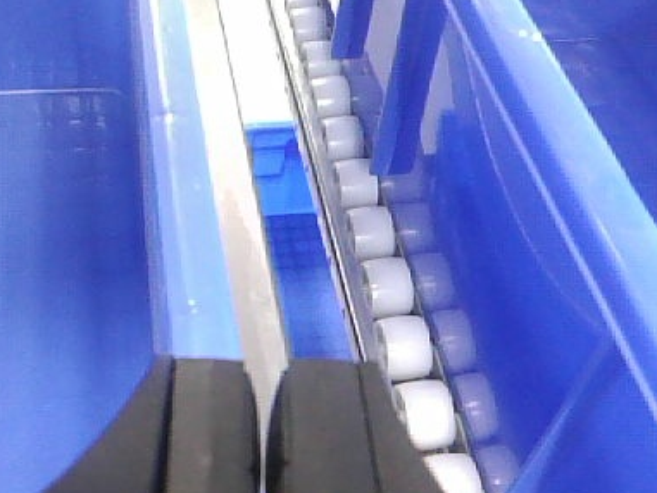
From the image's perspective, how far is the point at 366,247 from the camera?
466 mm

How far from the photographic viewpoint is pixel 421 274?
42.4cm

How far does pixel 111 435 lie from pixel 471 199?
10.33 inches

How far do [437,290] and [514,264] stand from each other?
105 millimetres

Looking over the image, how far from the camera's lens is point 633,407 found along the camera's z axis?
22.3cm

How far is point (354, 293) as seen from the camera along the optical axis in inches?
17.81

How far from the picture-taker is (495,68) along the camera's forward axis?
267 millimetres

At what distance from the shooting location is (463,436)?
1.308 feet

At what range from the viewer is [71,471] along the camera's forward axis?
0.09 m

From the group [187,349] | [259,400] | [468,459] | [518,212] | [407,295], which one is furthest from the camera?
[407,295]

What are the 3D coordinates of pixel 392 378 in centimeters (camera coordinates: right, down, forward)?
(3.1, 6.4, 42.2)

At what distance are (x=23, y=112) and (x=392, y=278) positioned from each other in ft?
0.72

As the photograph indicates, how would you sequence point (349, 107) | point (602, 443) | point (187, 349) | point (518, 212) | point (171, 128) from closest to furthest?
point (187, 349), point (171, 128), point (602, 443), point (518, 212), point (349, 107)

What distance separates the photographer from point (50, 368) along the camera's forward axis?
35.8 cm

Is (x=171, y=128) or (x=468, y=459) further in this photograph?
(x=468, y=459)

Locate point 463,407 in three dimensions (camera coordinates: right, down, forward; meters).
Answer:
(0.060, 0.073, 0.395)

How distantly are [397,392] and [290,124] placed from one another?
210 millimetres

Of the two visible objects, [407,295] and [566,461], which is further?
[407,295]

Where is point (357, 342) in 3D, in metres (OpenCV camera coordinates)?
(0.015, 0.049, 0.443)

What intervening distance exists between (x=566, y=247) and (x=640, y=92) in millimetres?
330

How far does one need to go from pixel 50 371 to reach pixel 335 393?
0.911 ft

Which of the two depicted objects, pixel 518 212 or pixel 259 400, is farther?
pixel 259 400

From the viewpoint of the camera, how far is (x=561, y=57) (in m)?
0.55
